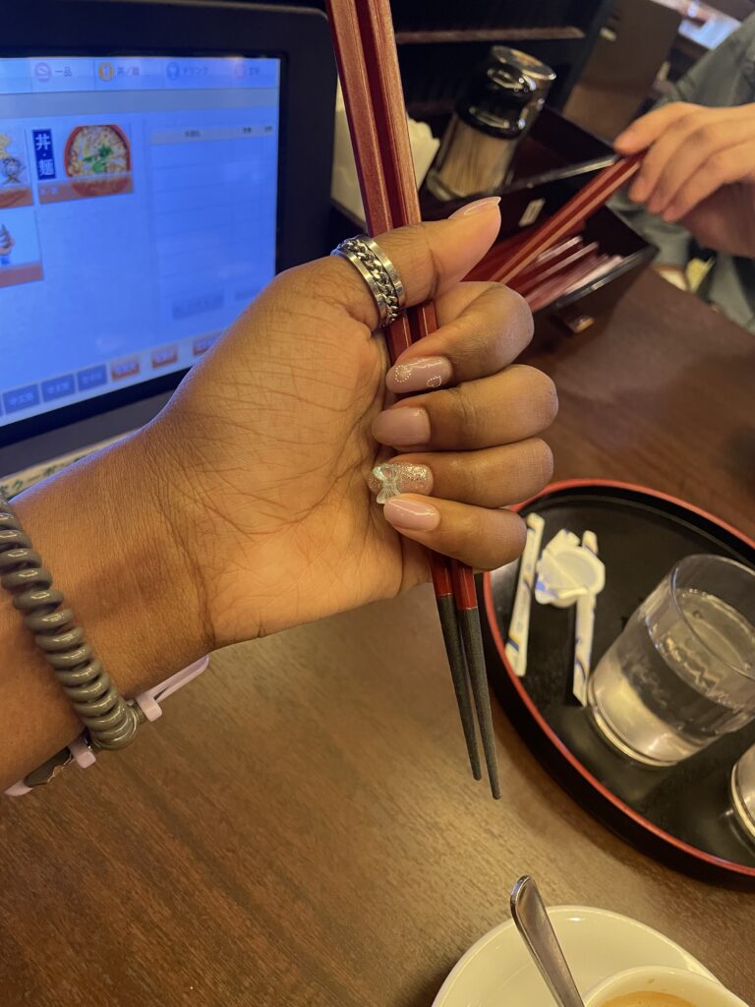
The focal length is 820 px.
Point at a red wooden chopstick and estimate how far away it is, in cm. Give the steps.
Location: (570, 216)
Edges: (492, 279), (640, 154)
Span in the image = √((640 - 492)² + (279 - 154)²) = 194 px
True span ≈ 10.6 cm
Depth = focal length · true span / span in the image = 820 · 10.6 / 194 = 44.8 cm
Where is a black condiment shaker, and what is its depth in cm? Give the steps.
Location: (490, 124)
Edges: (445, 201), (528, 55)
Span in the image = √((528 - 445)² + (201 - 55)²) = 168 px
True span ≈ 12.7 cm
Depth = focal length · true span / span in the image = 820 · 12.7 / 168 = 62.0 cm
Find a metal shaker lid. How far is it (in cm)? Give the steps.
Location: (496, 97)
Edges: (487, 132), (506, 63)
Span in the image = √((506 - 487)² + (132 - 63)²) = 72 px
True span ≈ 5.4 cm
Depth = focal length · true span / span in the image = 820 · 5.4 / 72 = 61.5 cm
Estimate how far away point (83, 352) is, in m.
0.424
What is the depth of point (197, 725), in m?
0.424
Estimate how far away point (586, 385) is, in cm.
66.0
